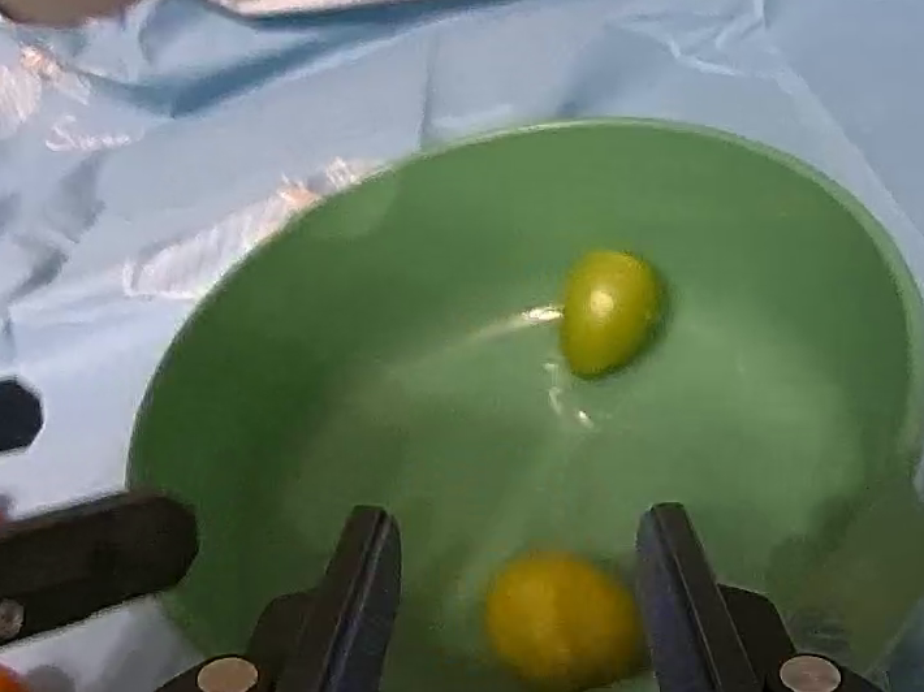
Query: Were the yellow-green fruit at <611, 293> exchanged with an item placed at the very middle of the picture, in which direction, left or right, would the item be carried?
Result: Right
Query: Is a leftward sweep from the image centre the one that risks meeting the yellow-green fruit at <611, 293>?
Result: No
